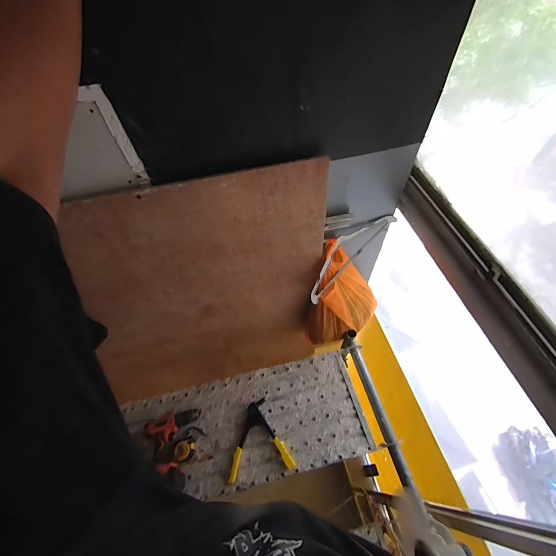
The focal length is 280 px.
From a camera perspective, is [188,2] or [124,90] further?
[124,90]

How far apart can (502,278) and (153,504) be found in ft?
2.73

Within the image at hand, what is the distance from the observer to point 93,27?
44.1cm

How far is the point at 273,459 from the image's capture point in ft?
3.25

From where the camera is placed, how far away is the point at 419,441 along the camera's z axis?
1275 millimetres

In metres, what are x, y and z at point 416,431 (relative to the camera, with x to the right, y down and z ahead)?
(0.640, 0.710, 1.306)

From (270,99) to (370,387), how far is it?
1.04 meters

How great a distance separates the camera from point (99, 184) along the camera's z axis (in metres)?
0.63

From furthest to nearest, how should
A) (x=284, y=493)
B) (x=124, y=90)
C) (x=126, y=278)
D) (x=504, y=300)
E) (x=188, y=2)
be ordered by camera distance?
(x=284, y=493) > (x=126, y=278) > (x=504, y=300) > (x=124, y=90) > (x=188, y=2)

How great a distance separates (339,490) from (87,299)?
7.626 ft

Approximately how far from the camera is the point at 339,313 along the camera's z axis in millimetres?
1123

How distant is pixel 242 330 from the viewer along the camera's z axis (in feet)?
4.32

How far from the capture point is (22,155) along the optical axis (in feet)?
0.54

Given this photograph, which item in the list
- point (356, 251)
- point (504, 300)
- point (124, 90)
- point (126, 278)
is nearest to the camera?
point (124, 90)

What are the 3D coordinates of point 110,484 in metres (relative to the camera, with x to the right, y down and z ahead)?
(-0.146, 0.180, 0.246)

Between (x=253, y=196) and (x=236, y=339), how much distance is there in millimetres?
806

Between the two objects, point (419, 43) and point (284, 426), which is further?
point (284, 426)

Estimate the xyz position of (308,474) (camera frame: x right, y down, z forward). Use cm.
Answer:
(25.4, 164.5, 235.8)

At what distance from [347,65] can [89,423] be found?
2.422 feet

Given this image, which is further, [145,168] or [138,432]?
[138,432]

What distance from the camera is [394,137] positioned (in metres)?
0.75

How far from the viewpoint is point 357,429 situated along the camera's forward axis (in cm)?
103.2

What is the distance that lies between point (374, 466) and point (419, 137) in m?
2.17
